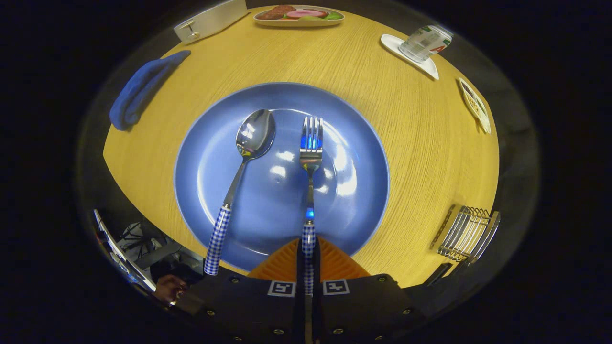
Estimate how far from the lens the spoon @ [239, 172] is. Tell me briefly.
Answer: Along the camera's viewing axis, the spoon @ [239, 172] is 0.131 m out.
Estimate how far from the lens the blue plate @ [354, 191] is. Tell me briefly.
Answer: Along the camera's viewing axis, the blue plate @ [354, 191] is 0.147 m out.
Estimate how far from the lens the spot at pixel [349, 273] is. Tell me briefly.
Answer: Along the camera's viewing axis, the spot at pixel [349, 273] is 0.079 m out.
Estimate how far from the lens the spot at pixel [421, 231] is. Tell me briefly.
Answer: Along the camera's viewing axis, the spot at pixel [421, 231] is 0.169 m out.
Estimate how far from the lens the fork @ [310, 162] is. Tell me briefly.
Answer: Along the camera's viewing axis, the fork @ [310, 162] is 0.138 m out.
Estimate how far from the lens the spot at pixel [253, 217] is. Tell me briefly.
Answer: Along the camera's viewing axis, the spot at pixel [253, 217] is 0.138 m out.
